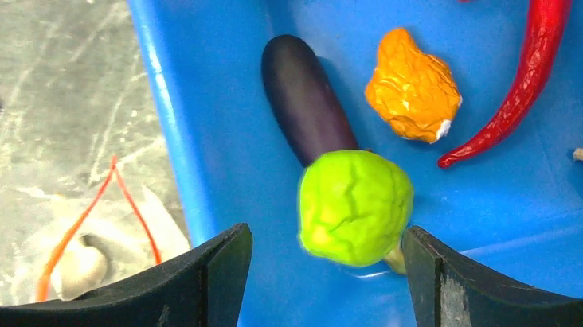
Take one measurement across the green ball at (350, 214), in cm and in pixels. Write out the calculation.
Real size ≈ 5.2 cm
Endpoints: (337, 262), (369, 152)
Size in the image = √((369 − 337)² + (262 − 152)²) = 115 px
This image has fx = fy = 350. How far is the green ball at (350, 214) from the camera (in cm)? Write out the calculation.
Distance = focal length × real size / size in the image = 350 × 5.2 / 115 = 15.8 cm
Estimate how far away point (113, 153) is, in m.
0.356
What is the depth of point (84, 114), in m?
0.364
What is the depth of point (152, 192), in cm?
34.4
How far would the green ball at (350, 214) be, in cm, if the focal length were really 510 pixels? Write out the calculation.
Distance = focal length × real size / size in the image = 510 × 5.2 / 115 = 23.1 cm
